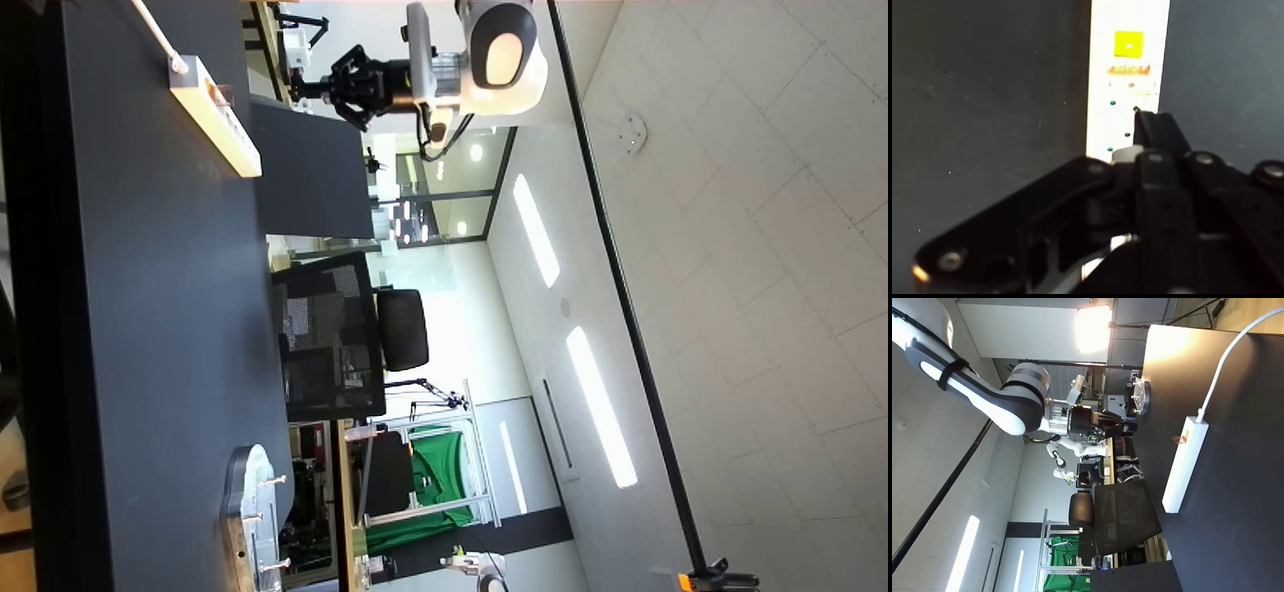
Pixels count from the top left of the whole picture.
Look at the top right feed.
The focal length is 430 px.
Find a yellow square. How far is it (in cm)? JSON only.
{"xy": [1128, 44], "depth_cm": 30.0}
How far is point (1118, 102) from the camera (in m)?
0.325
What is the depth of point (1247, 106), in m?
0.369
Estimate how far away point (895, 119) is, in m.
0.352
